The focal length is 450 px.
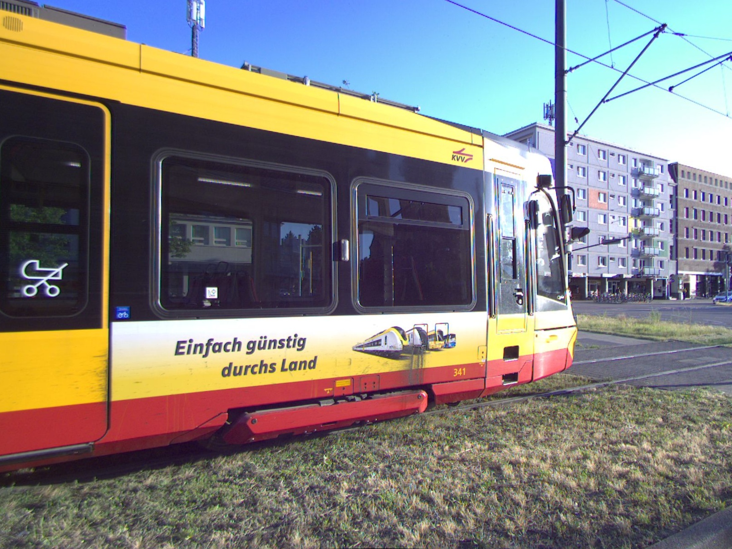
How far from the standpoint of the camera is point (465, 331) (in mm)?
4919

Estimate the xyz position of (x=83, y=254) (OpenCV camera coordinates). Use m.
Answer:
(-2.01, -0.14, 3.30)

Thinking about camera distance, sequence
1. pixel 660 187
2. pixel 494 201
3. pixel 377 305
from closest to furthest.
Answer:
1. pixel 377 305
2. pixel 494 201
3. pixel 660 187

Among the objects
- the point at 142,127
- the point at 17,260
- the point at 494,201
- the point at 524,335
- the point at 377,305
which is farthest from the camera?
the point at 494,201

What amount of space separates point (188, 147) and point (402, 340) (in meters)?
2.56

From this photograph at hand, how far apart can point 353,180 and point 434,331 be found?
1.71 meters

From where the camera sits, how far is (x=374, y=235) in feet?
22.9

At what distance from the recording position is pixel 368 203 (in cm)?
700

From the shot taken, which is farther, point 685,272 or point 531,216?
point 685,272

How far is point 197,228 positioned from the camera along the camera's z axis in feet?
11.7

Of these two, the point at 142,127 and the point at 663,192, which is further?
the point at 663,192

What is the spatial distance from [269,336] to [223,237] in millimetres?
882

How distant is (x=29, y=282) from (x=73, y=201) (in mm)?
590

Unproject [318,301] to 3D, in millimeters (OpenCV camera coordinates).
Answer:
(-422, 237, 4064)

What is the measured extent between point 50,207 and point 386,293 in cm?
287

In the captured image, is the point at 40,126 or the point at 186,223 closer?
the point at 40,126

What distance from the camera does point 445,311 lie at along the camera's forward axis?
480cm

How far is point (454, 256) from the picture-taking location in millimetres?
4983

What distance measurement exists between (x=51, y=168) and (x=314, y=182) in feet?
6.40

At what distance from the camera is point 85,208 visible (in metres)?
3.26

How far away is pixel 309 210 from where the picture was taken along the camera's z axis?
13.3ft

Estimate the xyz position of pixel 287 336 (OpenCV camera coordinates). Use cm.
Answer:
(-67, 51, 386)

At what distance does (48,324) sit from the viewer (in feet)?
10.2
